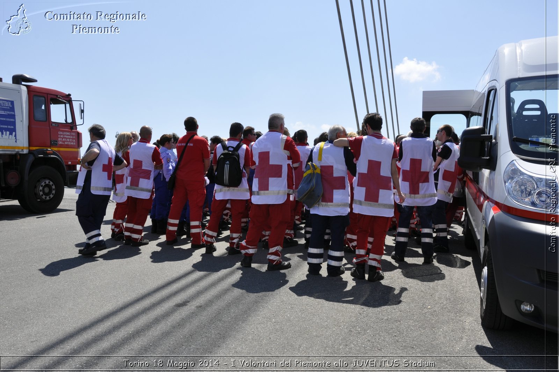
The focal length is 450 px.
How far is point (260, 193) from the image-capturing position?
5738mm

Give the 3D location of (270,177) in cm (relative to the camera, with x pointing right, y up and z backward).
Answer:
(-12, 11, -570)

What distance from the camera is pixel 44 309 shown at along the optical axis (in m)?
4.21

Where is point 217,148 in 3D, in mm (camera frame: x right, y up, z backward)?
(-948, 568, -6836)

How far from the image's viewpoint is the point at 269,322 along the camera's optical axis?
12.6 ft

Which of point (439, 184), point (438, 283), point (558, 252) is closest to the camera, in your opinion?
point (558, 252)

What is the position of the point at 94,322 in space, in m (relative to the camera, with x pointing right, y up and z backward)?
(-1.59, -1.17, -3.87)

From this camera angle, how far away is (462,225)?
31.5ft

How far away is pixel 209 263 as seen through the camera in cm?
611

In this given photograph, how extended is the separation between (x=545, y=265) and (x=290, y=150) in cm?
333

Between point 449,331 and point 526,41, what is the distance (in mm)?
2732

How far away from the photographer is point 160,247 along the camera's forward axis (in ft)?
23.6

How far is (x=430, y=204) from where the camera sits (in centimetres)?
610

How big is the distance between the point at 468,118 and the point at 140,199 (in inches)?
267

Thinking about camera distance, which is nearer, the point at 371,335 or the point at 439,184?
the point at 371,335

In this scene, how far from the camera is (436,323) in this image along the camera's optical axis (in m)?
3.82

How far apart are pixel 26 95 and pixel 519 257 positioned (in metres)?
11.6

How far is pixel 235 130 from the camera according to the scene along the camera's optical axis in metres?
6.84

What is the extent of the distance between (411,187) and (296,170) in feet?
7.15

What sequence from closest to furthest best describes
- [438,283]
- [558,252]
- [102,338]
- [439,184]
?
1. [558,252]
2. [102,338]
3. [438,283]
4. [439,184]

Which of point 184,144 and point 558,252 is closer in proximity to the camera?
point 558,252

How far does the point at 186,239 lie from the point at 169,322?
417 cm

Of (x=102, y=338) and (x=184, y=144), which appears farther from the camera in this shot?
(x=184, y=144)
